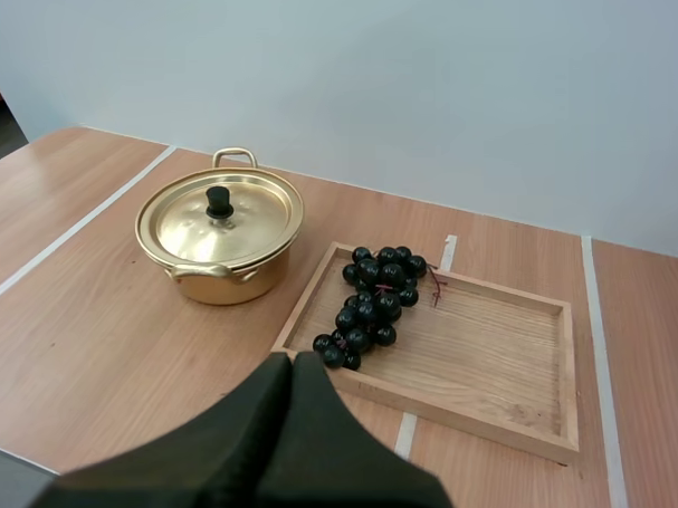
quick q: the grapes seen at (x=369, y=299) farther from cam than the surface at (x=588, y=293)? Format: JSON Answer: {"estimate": false}
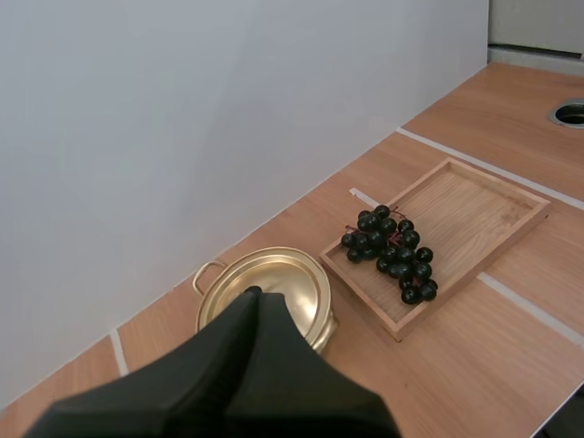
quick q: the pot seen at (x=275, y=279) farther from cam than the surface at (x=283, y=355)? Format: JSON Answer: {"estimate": true}
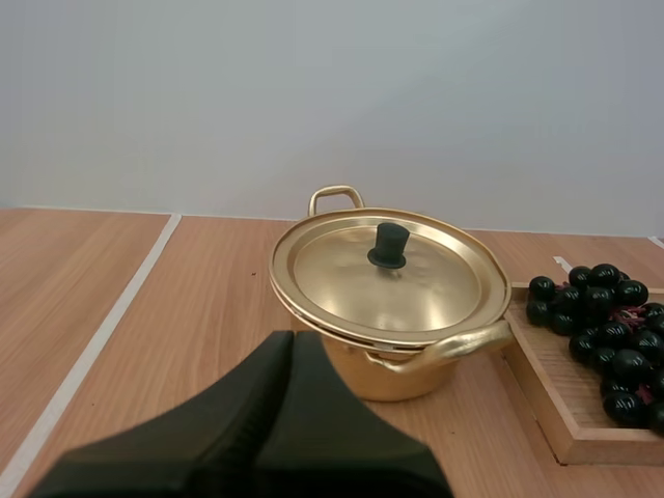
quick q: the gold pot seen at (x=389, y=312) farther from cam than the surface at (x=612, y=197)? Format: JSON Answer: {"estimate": false}
